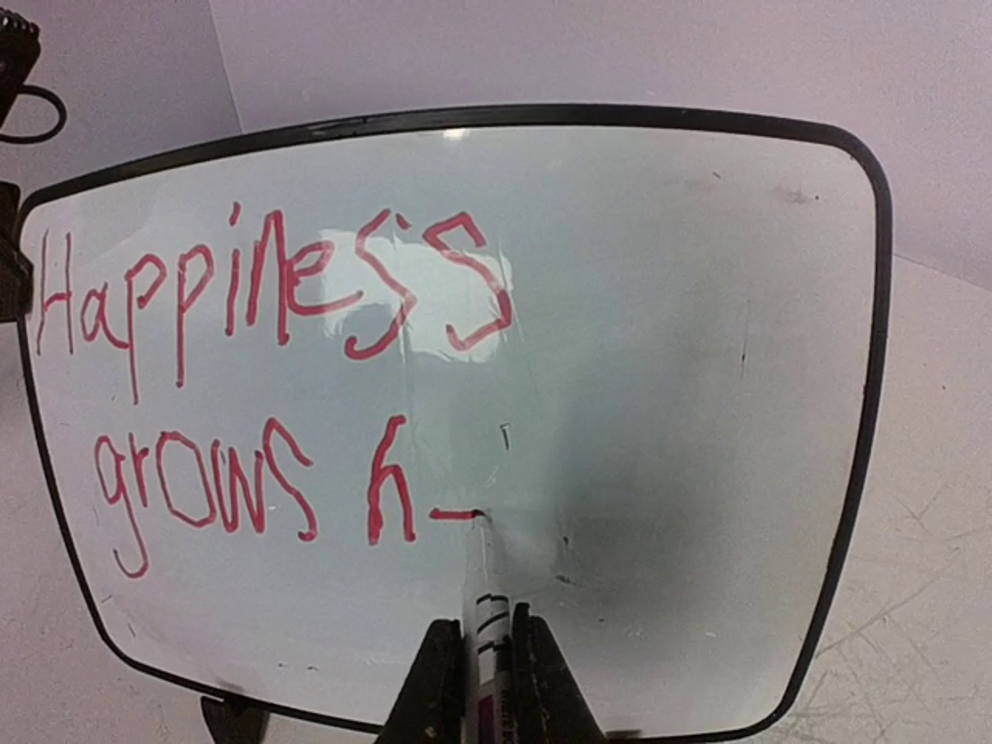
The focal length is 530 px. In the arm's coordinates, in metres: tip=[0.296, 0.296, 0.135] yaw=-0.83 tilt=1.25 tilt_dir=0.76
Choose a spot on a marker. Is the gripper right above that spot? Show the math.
Marker: at (485, 620)
Going straight down, the gripper lands at: (511, 727)
Error right in the image ≈ -0.001 m
Error up in the image ≈ 0.001 m
Image right, in the arm's axes = (cos(yaw), sin(yaw)) = (cos(-0.83), sin(-0.83)) = (0.675, -0.738)
Image up, in the arm's axes = (-sin(yaw), cos(yaw)) = (0.738, 0.675)
Move = error right × image right + error up × image up = -0.001 × (0.675, -0.738) + 0.001 × (0.738, 0.675) = (0.000, 0.001) m
New position = tip + move = (0.296, 0.296) + (0.000, 0.001) = (0.296, 0.297) m
Distance to move = √(0.000² + 0.001²) = 0.001 m
Lined up (within 0.02 m)? 0.001 < 0.02, so yes
